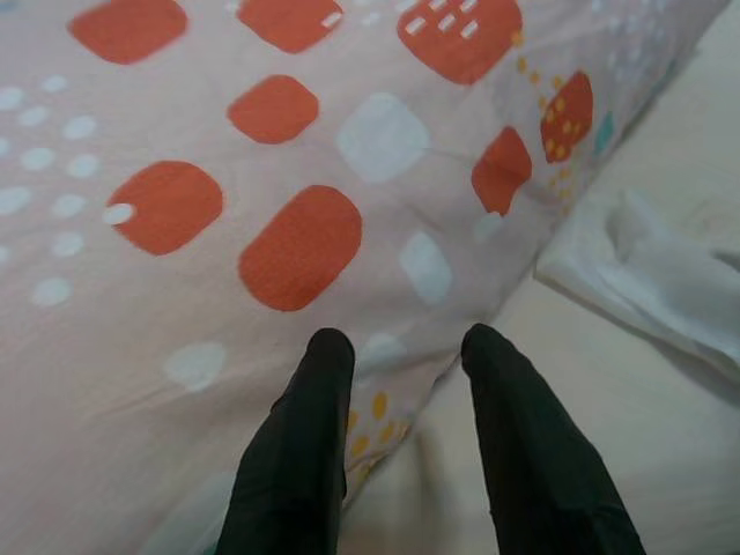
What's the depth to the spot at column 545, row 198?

In this image, the depth of the spot at column 545, row 198 is roughly 7.2 inches.

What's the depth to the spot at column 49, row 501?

In this image, the depth of the spot at column 49, row 501 is roughly 3.7 inches.

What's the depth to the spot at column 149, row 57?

In this image, the depth of the spot at column 149, row 57 is roughly 5.1 inches.

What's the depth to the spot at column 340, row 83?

In this image, the depth of the spot at column 340, row 83 is roughly 5.3 inches.

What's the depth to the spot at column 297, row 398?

In this image, the depth of the spot at column 297, row 398 is roughly 3.2 inches.

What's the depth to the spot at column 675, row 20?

In this image, the depth of the spot at column 675, row 20 is roughly 8.3 inches.

